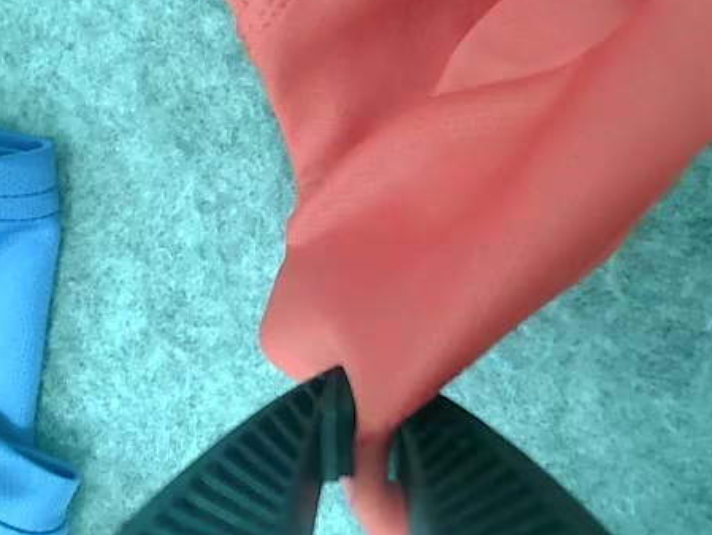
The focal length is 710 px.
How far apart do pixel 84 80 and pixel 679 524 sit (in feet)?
0.668

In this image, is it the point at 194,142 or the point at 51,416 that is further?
the point at 51,416

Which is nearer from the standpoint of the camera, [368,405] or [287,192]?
[368,405]

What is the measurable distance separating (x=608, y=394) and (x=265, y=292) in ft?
0.323

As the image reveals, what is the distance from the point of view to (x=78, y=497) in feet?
0.735

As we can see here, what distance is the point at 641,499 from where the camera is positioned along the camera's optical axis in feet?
0.648

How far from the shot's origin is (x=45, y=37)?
19.5 centimetres

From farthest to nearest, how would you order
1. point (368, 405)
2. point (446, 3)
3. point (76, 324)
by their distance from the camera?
1. point (76, 324)
2. point (446, 3)
3. point (368, 405)

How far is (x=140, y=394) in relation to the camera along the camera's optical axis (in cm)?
21.3

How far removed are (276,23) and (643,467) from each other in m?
0.151

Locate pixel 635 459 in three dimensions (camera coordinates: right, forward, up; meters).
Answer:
(0.078, 0.195, -0.053)

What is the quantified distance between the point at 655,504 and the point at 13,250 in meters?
0.188

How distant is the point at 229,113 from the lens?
19.2cm

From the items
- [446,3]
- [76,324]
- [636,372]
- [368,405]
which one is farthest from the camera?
[76,324]

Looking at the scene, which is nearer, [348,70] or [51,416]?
[348,70]

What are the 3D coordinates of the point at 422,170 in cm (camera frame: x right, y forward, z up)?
(1.4, 15.2, 2.1)

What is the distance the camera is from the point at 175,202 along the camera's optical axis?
199 millimetres

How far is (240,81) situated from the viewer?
0.189m

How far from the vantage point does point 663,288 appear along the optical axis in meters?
0.184

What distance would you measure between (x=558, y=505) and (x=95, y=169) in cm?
15.6

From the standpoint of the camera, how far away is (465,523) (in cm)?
9.3

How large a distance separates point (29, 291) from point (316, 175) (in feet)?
0.296

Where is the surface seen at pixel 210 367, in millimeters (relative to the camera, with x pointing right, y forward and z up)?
(-42, 208, -29)
